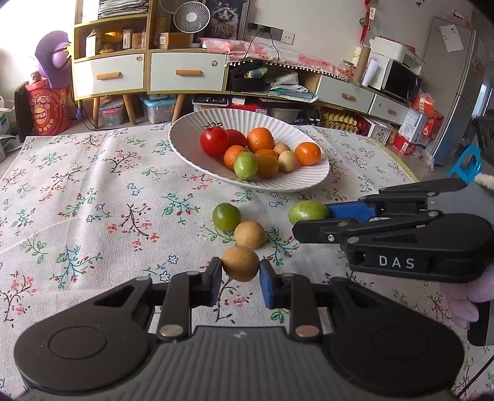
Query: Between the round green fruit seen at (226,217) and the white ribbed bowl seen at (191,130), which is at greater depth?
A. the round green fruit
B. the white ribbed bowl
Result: B. the white ribbed bowl
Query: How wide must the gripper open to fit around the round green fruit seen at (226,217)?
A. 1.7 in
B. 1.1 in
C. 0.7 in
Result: B. 1.1 in
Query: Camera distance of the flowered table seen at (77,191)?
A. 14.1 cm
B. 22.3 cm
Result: B. 22.3 cm
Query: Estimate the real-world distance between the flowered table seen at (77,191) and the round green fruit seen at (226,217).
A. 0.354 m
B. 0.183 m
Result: B. 0.183 m
